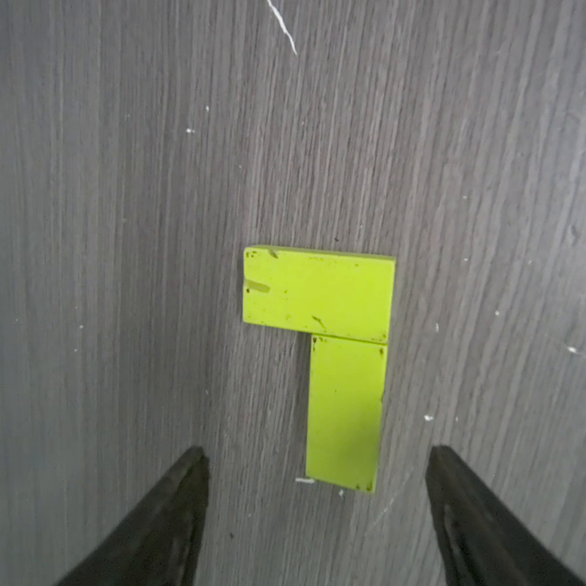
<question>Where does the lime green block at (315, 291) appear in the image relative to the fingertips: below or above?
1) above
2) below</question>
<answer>1</answer>
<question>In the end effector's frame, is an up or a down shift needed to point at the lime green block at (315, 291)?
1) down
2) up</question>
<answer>2</answer>
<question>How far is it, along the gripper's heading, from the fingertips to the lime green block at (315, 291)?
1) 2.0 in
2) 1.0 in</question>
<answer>1</answer>
